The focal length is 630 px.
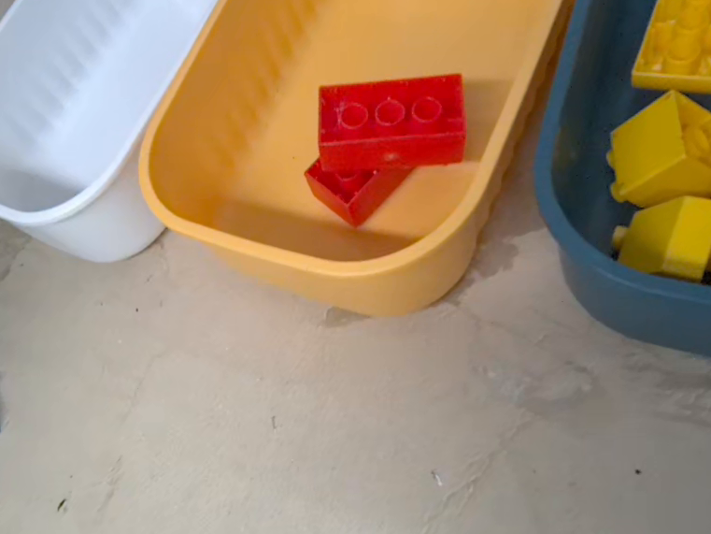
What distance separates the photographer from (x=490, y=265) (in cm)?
29.8

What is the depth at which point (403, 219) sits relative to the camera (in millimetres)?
317

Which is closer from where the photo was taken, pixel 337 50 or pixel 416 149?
pixel 416 149

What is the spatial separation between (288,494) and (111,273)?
0.170 metres

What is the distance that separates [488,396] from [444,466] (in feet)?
0.108

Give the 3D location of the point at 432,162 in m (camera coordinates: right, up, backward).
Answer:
(0.032, 0.042, -0.293)

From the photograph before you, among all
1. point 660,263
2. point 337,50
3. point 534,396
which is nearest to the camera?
point 660,263

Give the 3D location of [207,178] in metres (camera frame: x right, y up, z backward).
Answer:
(-0.080, 0.043, -0.336)

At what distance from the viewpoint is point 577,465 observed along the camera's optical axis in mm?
249

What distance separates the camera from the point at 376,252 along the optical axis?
31.2 centimetres

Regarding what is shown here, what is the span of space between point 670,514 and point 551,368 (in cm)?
6.5

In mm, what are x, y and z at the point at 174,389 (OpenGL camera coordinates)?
(-94, -59, -310)

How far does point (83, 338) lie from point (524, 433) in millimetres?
238

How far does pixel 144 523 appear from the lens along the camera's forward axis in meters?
0.279

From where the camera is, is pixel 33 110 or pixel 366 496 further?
pixel 33 110

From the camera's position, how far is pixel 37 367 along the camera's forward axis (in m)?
0.341

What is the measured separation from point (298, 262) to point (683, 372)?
6.02 inches

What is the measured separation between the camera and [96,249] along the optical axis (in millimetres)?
334

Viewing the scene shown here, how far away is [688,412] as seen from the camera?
249 mm

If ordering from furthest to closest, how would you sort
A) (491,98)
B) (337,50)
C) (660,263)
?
(337,50), (491,98), (660,263)

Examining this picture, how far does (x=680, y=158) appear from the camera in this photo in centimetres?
26.3

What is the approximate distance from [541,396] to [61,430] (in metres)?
0.240
